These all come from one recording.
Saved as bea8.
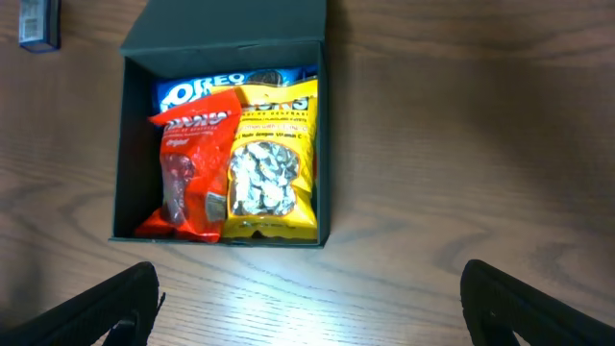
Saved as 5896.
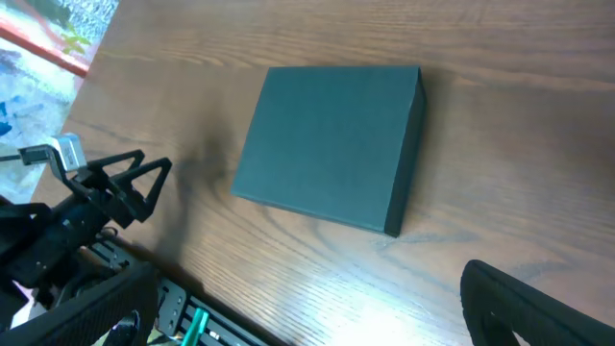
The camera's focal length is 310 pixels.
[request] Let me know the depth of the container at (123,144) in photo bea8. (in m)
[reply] Depth: 0.304 m.
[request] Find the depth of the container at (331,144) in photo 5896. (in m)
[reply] Close to 0.354 m.
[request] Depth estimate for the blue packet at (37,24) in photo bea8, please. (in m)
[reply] Somewhere near 0.390 m.
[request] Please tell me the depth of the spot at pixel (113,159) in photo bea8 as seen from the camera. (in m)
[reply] About 0.382 m.
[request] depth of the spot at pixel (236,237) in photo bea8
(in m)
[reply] Depth: 0.300 m.
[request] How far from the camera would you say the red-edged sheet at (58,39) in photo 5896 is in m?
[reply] 0.809 m.
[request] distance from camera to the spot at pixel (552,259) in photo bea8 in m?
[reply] Depth: 0.305 m.
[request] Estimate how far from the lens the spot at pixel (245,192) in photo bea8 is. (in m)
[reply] The spot at pixel (245,192) in photo bea8 sits about 0.304 m away.
